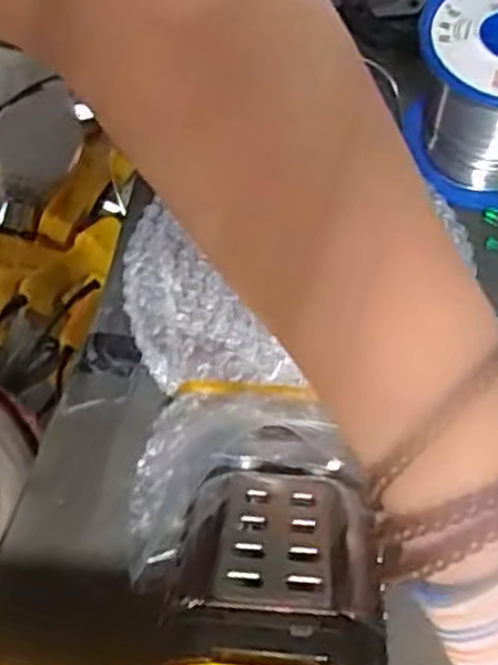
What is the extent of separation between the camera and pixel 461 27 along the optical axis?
0.27m

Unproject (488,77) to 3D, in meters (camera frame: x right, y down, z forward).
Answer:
(0.082, -0.087, 0.263)

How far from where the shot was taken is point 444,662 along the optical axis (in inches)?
9.28

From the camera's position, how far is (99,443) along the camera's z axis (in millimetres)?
277

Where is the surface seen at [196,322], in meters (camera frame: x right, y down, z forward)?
(-0.017, -0.004, 0.268)

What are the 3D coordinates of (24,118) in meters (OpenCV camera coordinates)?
(-0.331, -0.318, 1.166)

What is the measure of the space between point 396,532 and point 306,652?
0.05 m

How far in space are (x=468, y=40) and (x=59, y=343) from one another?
833mm

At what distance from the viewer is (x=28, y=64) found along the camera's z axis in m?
1.37

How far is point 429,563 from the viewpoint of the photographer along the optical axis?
0.544ft

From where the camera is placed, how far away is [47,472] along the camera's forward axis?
0.27 meters

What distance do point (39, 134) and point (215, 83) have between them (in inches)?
41.66

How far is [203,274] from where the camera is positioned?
27.6 centimetres

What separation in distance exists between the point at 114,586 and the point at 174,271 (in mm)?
101

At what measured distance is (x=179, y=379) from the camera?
26.2 cm

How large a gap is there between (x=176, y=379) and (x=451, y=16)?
16.1cm

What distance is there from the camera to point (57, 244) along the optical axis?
3.615 feet
